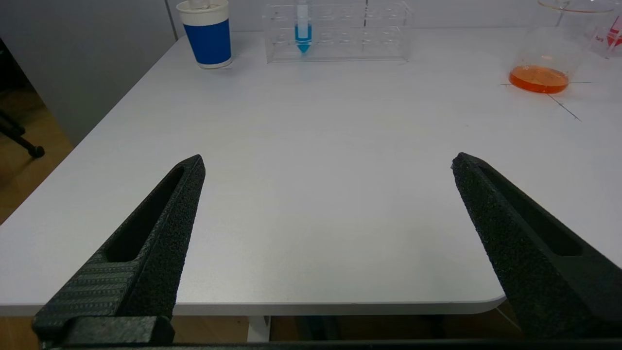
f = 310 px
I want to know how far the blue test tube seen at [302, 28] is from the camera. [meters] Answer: That's 0.519 m.
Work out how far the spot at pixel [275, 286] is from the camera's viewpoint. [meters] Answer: Roughly 0.230 m from the viewpoint.
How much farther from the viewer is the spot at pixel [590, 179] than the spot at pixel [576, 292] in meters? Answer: 0.234 m, approximately.
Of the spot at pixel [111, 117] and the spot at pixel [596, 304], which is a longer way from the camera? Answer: the spot at pixel [111, 117]
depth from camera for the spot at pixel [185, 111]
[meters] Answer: About 0.418 m.
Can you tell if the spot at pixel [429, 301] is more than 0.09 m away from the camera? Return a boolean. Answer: true
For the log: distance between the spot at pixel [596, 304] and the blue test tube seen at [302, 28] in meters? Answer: About 0.532 m apart.
